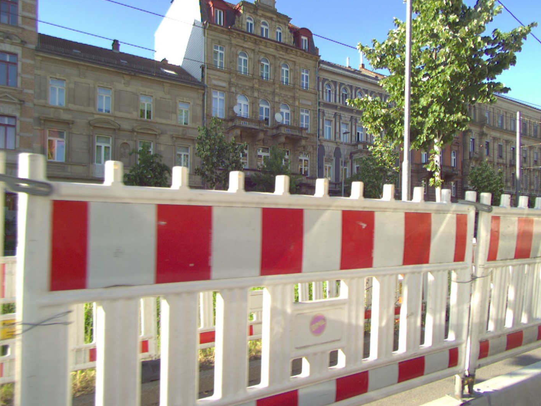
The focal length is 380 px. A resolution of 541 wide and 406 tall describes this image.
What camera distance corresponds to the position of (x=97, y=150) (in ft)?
88.5

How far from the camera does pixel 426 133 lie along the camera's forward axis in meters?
7.24

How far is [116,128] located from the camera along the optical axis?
27228 millimetres

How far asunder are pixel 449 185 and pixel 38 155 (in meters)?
45.7

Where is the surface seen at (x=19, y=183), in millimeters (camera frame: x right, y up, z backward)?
(-793, 59, -1160)

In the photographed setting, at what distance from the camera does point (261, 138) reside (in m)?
34.1

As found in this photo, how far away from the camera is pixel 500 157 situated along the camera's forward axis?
56.5 m

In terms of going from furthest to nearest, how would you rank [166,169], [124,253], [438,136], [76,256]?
1. [166,169]
2. [124,253]
3. [438,136]
4. [76,256]

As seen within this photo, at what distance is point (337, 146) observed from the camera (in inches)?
1539

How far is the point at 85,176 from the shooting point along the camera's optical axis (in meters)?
25.9

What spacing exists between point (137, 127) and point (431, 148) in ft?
80.7

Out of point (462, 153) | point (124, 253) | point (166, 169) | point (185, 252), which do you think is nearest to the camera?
point (124, 253)

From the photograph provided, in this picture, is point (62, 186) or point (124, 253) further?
point (62, 186)

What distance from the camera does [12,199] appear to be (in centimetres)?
108

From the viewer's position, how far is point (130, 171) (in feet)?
90.8

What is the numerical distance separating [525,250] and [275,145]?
32.6 m

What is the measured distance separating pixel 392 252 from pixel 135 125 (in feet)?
93.3

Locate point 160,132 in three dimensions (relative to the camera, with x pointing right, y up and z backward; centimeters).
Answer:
(-848, 523, -2903)

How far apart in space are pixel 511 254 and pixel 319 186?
115 feet

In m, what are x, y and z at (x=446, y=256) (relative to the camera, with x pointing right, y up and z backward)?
(0.95, -0.28, -2.10)

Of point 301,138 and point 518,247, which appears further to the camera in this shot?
point 301,138

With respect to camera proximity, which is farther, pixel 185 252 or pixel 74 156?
pixel 74 156

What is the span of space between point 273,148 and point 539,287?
2353 cm
